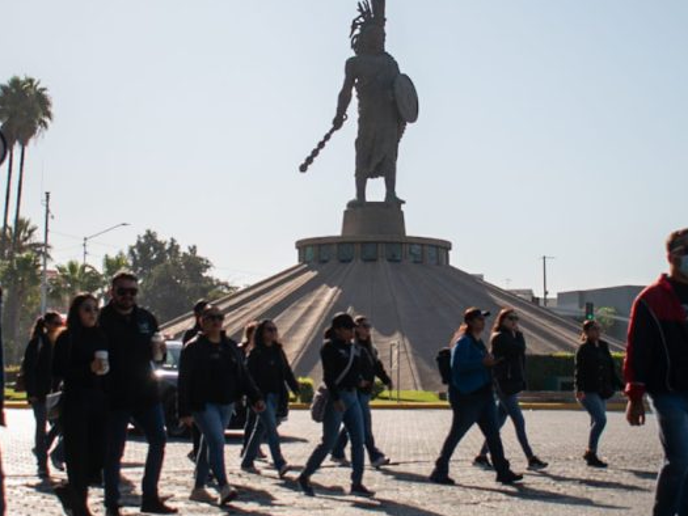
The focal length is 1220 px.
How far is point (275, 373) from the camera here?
1300cm

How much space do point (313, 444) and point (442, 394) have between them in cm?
1821

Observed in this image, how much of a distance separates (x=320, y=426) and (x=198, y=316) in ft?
38.3

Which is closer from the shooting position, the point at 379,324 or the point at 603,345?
the point at 603,345

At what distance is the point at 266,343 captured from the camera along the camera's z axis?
13026 mm

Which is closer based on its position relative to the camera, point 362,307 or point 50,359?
point 50,359

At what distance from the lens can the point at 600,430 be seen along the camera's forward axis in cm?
1419

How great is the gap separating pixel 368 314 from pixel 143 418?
35233mm

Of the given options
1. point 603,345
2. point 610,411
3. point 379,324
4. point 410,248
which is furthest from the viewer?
point 410,248

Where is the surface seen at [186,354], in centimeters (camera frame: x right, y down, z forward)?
(-137, 84, 1062)

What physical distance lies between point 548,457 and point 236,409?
3.97 metres

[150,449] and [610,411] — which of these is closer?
[150,449]

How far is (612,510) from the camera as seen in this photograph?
982 centimetres

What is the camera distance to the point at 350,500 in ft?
35.1

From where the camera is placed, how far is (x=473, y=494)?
11.1m

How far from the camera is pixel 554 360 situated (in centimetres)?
3787

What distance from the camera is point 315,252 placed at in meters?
53.0

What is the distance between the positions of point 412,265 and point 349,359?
39.8 metres

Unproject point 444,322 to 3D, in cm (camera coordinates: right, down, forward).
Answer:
(370, 238, 4461)

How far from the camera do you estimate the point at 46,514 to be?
983 cm

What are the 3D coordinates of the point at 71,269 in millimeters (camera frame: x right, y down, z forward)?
(-15434, 645, 69279)

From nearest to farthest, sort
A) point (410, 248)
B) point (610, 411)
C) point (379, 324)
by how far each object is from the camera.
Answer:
point (610, 411)
point (379, 324)
point (410, 248)

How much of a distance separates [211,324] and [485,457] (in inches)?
204
